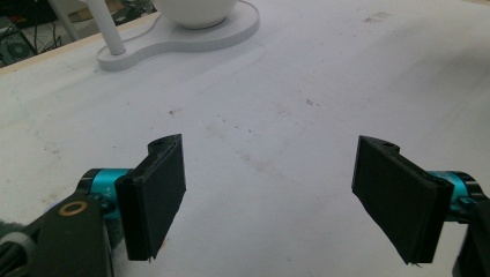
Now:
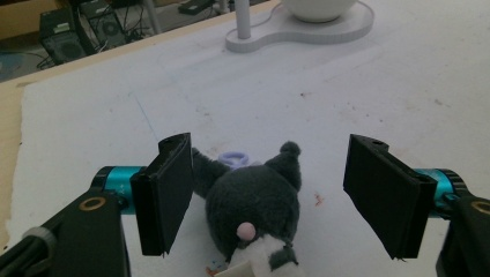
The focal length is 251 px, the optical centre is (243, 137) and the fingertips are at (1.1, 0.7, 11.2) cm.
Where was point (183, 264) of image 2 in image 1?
out of view
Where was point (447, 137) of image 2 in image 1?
[312, 141]
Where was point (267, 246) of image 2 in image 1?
out of view
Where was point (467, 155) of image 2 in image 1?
[328, 158]
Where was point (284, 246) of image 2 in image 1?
out of view
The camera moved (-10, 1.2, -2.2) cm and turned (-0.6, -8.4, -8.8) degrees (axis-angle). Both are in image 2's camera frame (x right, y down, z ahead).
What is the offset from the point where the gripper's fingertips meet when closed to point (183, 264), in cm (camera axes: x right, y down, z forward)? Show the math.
Same point in image 1: out of view, so can't triangulate
Estimated depth ≈ 17.2 cm
Right of the camera = (x - centre x) × depth / focal length = (183 - 243) × 17.2 / 251 = -4.1 cm
Down from the camera = (y - centre y) × depth / focal length = (264 - 137) × 17.2 / 251 = 8.7 cm
Offset = (right, down, depth) - fingertips = (-4.1, 8.7, 17.2) - (1.1, 0.7, 11.2) = (-5.2, 8.0, 6.0) cm
Between the fingers? no
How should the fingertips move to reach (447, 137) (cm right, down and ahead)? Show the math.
Same point in image 1: (312, 141)
Lens distortion: small
Without the rotation = (312, 141) rotated by (0.6, 8.4, 8.8) degrees = (352, 153)
Parallax in x = 352 - 447 = -95 px
Pixels from centre = 352 - 243 = 109 px
Depth = (focal length × move right - pixels from centre × move ahead) / parallax = (251 × (-10) - 109 × (-2.2)) / (-95) = (-2510 - (-239.8)) / (-95) = -2270.2 / (-95) = 23.9 cm
Right of the camera ≈ 19.6 cm
Down from the camera ≈ 0.0 cm
Offset = (right, down, depth) - fingertips = (19.6, 0.0, 23.9) - (1.1, 0.7, 11.2) = (18.5, -0.7, 12.7) cm
Between the fingers? no
